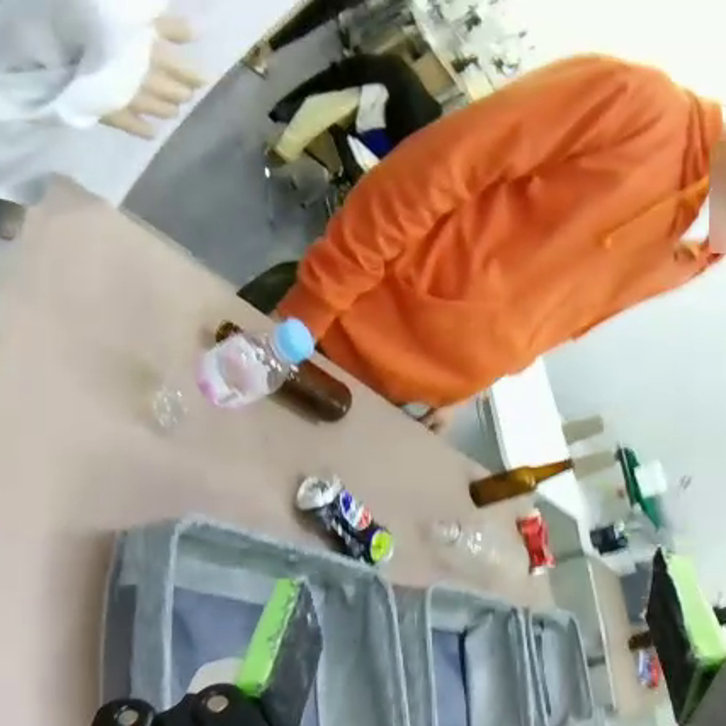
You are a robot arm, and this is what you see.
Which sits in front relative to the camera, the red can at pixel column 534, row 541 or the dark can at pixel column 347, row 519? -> The dark can
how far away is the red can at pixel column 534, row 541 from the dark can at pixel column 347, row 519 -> 69.3 centimetres
